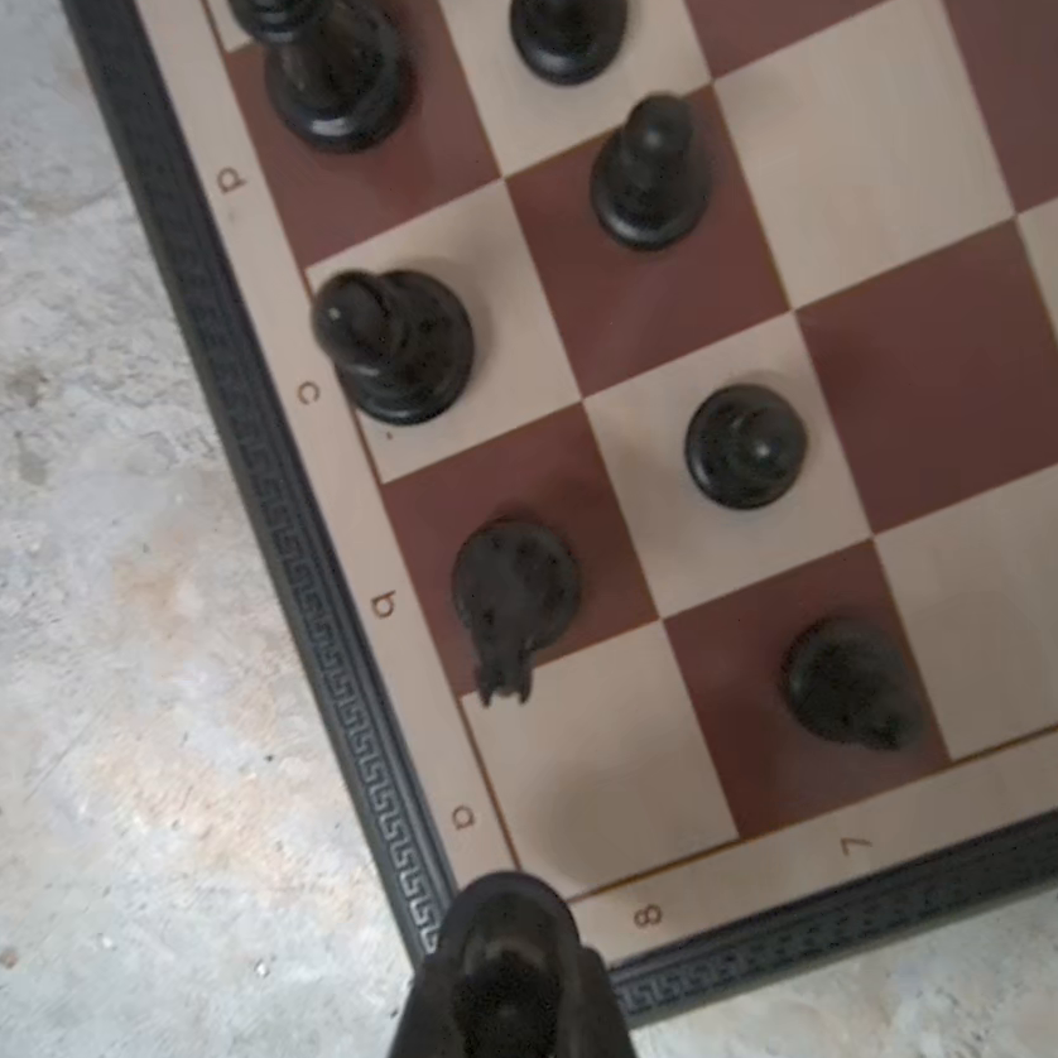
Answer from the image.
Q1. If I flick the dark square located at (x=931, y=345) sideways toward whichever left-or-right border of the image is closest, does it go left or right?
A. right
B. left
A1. A

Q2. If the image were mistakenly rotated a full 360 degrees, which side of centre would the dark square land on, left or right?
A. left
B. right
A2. B

